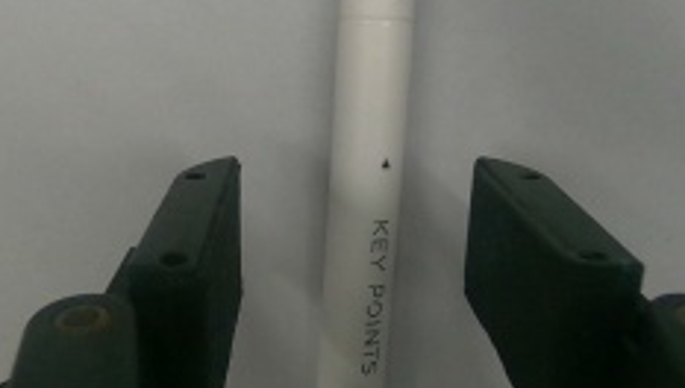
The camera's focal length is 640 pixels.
how far apart the spot at (674,72) and the spot at (598,210)
In cm, please. Answer: Roughly 2.8 cm.
Estimate the distance from the camera to the spot at (454,69). In cm, please. Answer: Roughly 11.8 cm.
Find the distance between the spot at (674,72) and the camera. In cm, please. Answer: Roughly 12.0 cm.
